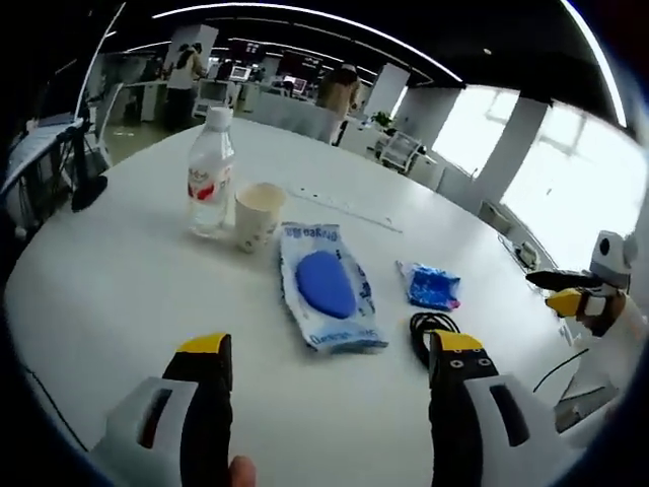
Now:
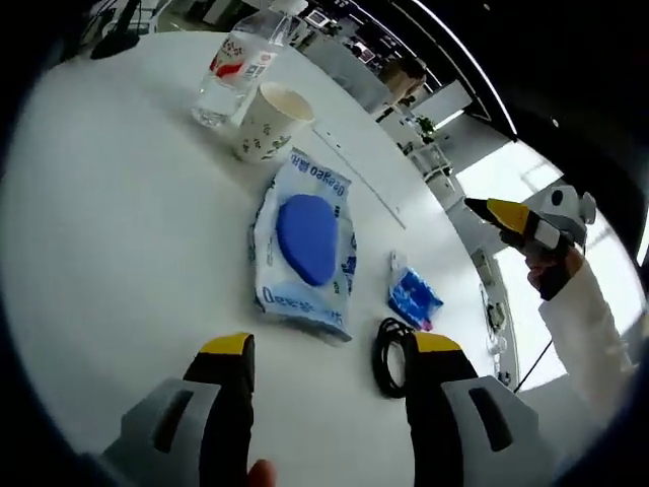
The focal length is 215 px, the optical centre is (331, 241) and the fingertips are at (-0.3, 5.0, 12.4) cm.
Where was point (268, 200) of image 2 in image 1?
[284, 274]
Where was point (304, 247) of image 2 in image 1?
[326, 294]
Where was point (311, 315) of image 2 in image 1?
[351, 339]
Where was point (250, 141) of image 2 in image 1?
[250, 238]
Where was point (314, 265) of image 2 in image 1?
[339, 303]
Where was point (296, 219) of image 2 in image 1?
[311, 277]
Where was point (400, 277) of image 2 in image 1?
[411, 279]
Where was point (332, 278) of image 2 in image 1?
[356, 307]
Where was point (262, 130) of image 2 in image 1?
[255, 228]
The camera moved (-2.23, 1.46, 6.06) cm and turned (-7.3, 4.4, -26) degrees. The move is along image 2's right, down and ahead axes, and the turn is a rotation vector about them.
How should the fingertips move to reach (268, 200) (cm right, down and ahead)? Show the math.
Match in image 1: (284, 274)
Lens distortion: too large to triangulate
Depth by eye: about 19.6 cm
Right of the camera: about -6.0 cm
Down from the camera: about -3.9 cm
From the fingertips = (right, down, depth) - fingertips = (-6.0, -3.9, 19.6) - (-0.3, 5.0, 12.4) = (-5.7, -8.9, 7.2) cm
Is that point where the fingertips would close? no
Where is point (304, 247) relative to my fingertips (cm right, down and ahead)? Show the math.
Match in image 1: (326, 294)
Lens distortion: too large to triangulate
Depth by eye: about 20.8 cm
Right of the camera = (x - centre x) * depth / focal length = (304 - 331) * 20.8 / 215 = -2.6 cm
Down from the camera = (y - centre y) * depth / focal length = (247 - 241) * 20.8 / 215 = 0.6 cm
From the fingertips = (right, down, depth) - fingertips = (-2.6, 0.6, 20.8) - (-0.3, 5.0, 12.4) = (-2.3, -4.4, 8.4) cm
Is that point where the fingertips would close? no
